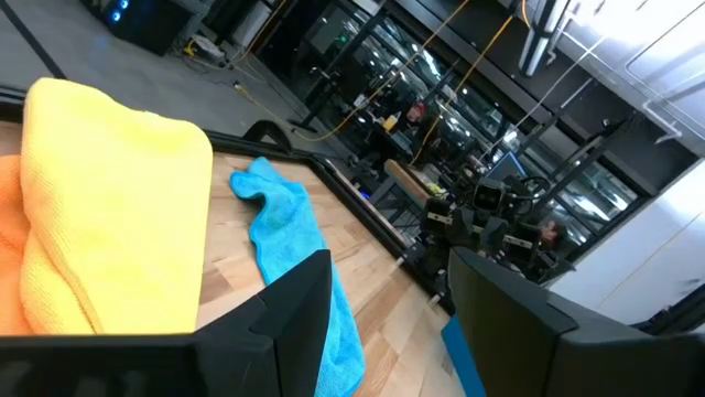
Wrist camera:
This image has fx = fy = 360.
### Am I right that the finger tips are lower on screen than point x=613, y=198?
Yes.

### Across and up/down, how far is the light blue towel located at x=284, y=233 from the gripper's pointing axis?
The gripper should go 10.7 cm to the left and 14.9 cm down.

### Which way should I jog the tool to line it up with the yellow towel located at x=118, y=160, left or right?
Going by the photo, left.

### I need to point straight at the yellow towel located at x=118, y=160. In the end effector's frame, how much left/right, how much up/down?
In the end effector's frame, pointing the fingers straight at the yellow towel located at x=118, y=160 calls for a shift of 24.8 cm to the left and 2.6 cm down.

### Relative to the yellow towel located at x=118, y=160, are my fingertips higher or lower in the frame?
In the frame, the fingertips appear lower than the yellow towel located at x=118, y=160.

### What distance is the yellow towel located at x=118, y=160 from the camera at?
The depth is 35.3 cm.

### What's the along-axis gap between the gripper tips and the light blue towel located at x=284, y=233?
34.4 cm from the fingertips.

